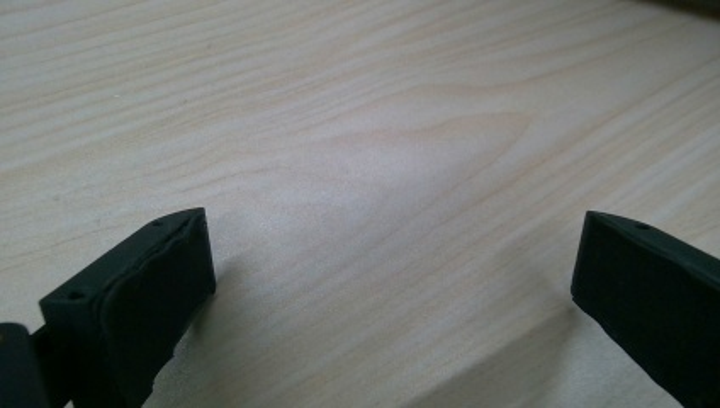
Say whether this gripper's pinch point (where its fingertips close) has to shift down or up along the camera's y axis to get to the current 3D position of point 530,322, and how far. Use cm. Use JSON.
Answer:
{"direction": "down", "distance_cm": 2.3}

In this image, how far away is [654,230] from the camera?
7.3 cm

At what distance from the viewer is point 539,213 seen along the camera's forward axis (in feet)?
0.361

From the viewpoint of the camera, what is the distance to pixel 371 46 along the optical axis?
0.457 ft

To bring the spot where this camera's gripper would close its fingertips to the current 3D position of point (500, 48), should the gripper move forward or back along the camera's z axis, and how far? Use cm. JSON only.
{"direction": "forward", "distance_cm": 2.7}

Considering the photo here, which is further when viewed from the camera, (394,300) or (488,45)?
(488,45)

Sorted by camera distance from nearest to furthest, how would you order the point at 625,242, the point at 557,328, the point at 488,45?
the point at 625,242 → the point at 557,328 → the point at 488,45

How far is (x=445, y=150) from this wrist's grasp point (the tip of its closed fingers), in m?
0.031

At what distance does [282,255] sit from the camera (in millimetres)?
102

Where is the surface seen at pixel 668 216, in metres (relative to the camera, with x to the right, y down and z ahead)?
(0.093, 0.004, 0.111)

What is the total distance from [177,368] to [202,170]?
0.183 ft

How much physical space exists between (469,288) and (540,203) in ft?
0.119

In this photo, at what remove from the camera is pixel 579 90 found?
0.434ft

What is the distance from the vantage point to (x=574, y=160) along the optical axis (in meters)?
0.119

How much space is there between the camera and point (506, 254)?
0.342 ft

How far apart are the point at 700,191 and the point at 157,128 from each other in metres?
0.175

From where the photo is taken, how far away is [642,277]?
68 mm

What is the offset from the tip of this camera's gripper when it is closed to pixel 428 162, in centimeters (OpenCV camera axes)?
(1.2, -2.1, 0.3)

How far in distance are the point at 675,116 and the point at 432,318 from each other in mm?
114

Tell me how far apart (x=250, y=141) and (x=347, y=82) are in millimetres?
40

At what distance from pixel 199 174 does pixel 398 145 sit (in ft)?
0.206

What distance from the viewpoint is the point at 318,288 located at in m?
0.099

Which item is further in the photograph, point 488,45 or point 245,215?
point 488,45

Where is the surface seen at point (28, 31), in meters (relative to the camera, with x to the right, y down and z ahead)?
(-0.125, -0.065, 0.139)

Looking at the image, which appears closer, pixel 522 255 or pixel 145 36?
pixel 522 255

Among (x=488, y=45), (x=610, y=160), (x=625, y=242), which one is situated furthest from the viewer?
(x=488, y=45)

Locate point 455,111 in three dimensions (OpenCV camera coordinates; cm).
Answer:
(3.3, -3.2, 12.6)
